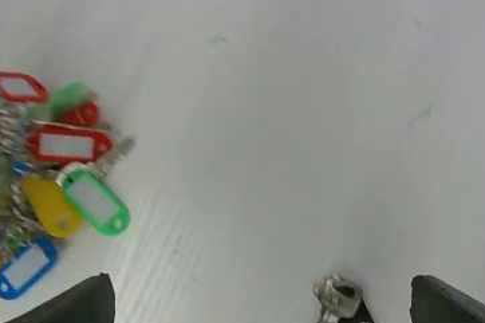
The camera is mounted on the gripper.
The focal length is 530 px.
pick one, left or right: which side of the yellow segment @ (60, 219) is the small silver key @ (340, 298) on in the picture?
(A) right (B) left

A

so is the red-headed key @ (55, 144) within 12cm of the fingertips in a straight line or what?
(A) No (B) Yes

A

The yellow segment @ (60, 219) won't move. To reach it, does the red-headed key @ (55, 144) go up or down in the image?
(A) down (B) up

A

